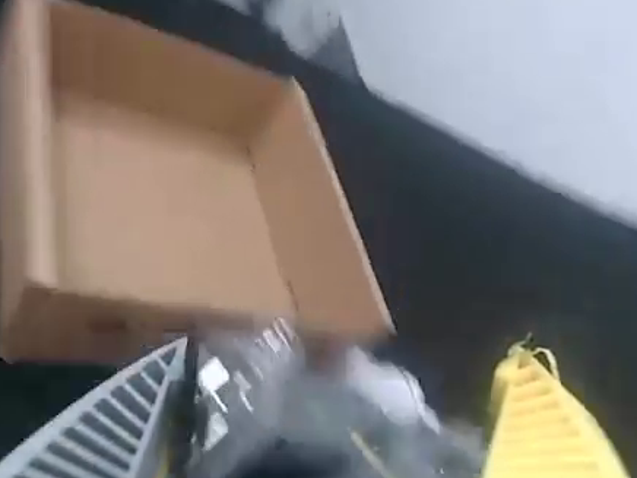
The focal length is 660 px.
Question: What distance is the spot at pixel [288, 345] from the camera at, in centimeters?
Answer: Approximately 24.6 cm

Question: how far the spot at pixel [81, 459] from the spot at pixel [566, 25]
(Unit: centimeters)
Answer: Approximately 89.5 cm

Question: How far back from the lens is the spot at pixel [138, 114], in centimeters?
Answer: Approximately 35.7 cm

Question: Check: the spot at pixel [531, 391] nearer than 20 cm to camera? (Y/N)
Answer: Y

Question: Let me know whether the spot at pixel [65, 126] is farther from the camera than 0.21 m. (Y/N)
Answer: Y

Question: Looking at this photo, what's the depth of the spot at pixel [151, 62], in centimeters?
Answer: Approximately 34.5 cm

